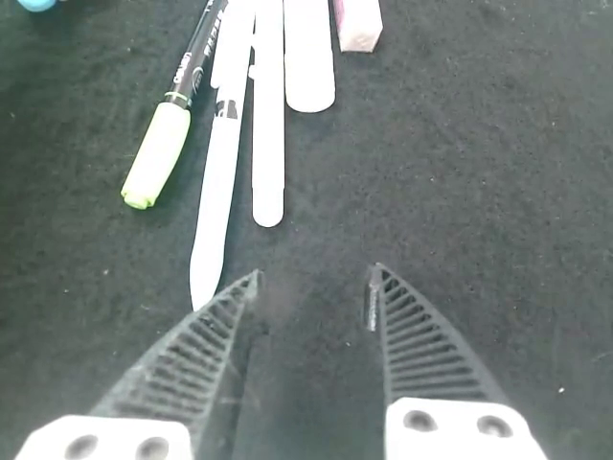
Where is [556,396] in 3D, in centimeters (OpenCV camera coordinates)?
(9.8, 6.7, 16.7)

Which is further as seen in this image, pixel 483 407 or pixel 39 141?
pixel 39 141

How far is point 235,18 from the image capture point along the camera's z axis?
0.180 m

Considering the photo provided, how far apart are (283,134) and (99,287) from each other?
91 mm

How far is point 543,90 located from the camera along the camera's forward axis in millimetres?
211

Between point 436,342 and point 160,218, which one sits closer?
point 436,342

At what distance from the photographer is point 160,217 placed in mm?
163

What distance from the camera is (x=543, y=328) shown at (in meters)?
0.175

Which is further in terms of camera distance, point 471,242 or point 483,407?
point 471,242

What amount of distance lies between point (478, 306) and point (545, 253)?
40 millimetres

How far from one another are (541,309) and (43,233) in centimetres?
19.2

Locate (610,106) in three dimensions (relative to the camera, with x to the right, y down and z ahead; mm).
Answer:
(152, -57, 214)

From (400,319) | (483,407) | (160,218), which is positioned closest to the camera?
(483,407)

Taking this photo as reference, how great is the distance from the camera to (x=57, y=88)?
0.558ft

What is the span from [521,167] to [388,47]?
0.268ft

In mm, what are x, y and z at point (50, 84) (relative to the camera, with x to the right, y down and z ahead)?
(-98, -54, 170)

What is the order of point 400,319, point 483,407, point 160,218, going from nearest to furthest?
point 483,407 < point 400,319 < point 160,218

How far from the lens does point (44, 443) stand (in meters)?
0.074

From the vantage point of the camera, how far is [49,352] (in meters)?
0.143

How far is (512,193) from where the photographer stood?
19.1cm

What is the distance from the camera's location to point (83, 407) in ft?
0.461

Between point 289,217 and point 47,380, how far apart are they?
9.9 cm

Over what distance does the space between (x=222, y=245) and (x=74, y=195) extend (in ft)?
0.188
